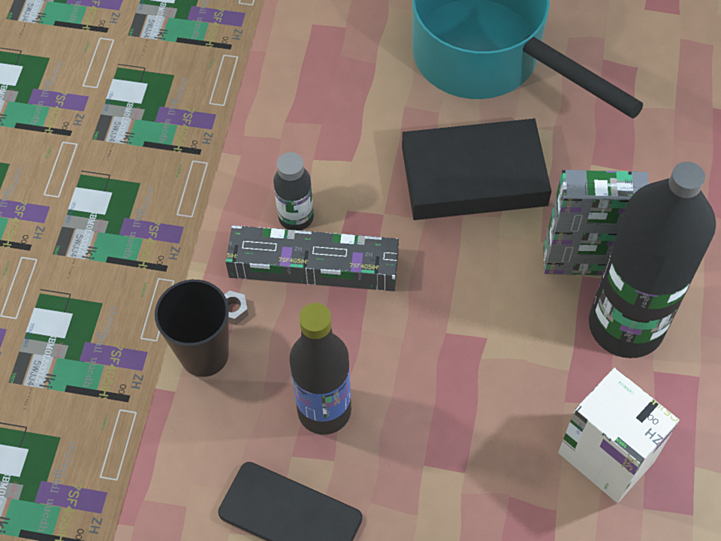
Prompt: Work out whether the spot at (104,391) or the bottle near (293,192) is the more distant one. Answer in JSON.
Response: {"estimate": "spot at (104,391)"}

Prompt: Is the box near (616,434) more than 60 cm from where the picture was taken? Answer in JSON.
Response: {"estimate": true}

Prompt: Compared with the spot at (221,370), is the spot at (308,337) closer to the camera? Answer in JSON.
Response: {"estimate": true}

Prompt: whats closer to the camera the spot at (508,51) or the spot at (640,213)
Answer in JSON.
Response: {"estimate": "spot at (640,213)"}

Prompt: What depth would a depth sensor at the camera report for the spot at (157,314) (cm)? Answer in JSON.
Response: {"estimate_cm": 128}

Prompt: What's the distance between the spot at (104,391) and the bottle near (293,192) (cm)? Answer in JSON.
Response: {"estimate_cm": 88}

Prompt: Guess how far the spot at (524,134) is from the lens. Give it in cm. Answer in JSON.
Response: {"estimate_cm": 147}

